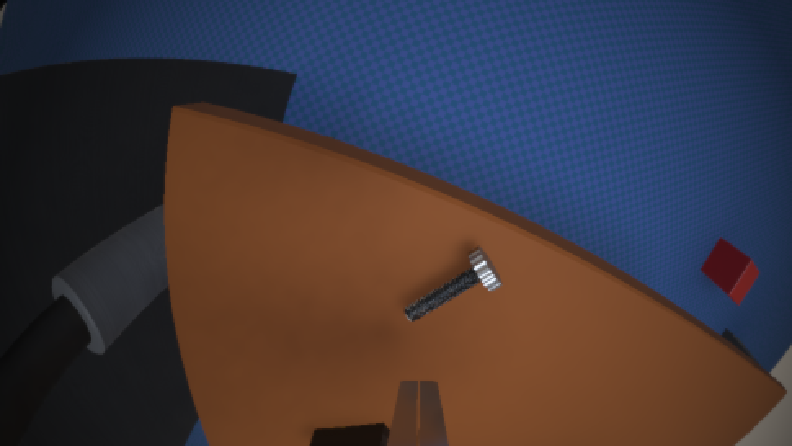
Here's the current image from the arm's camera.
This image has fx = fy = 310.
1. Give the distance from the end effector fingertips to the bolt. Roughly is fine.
0.05 m
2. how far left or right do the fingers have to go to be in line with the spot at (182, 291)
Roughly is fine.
left: 0.15 m
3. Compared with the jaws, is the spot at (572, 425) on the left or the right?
right
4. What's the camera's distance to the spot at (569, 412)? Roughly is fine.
0.20 m
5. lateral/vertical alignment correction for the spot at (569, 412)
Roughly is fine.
right: 0.11 m, then down: 0.09 m
